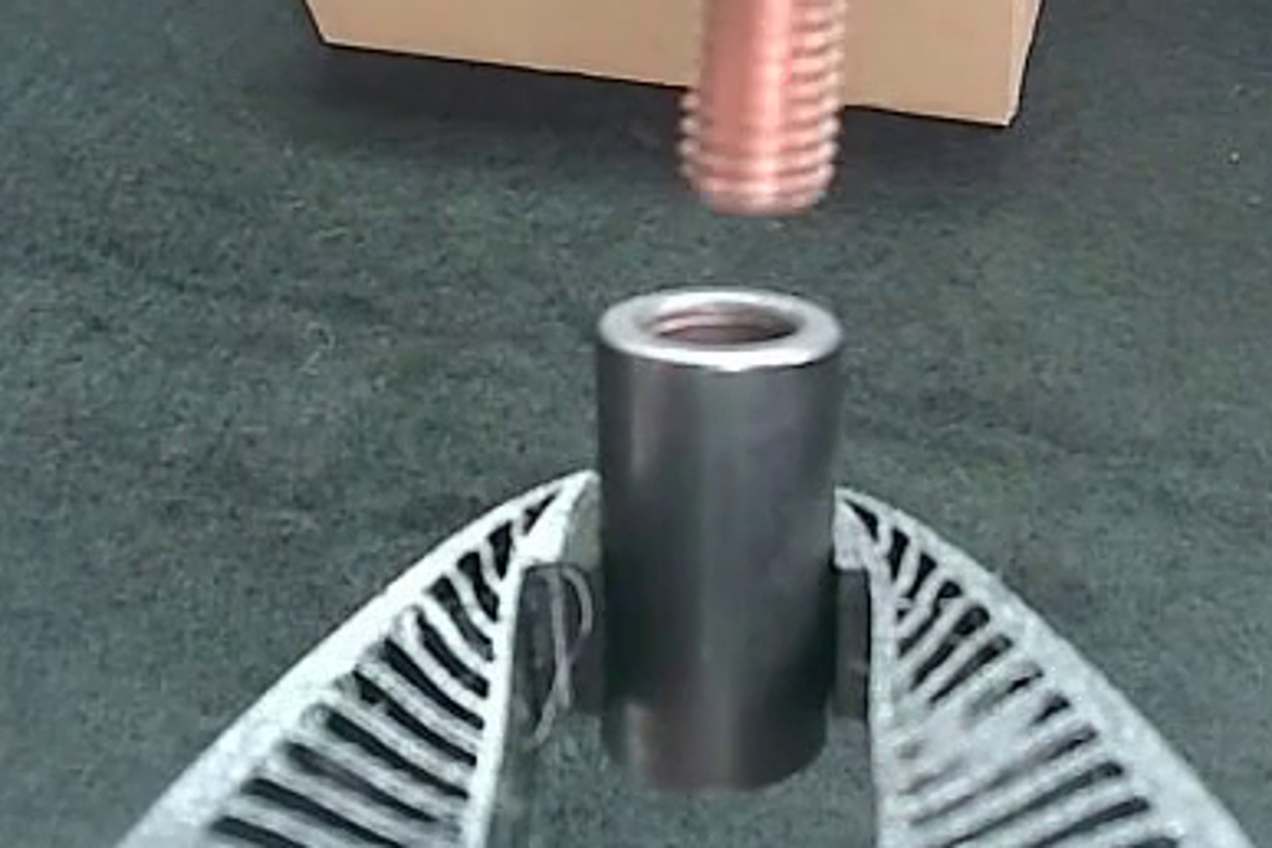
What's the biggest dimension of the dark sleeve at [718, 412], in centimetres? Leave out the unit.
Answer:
4.0
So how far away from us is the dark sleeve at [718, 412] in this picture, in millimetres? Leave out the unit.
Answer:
112
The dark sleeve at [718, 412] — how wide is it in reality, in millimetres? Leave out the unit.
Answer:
19
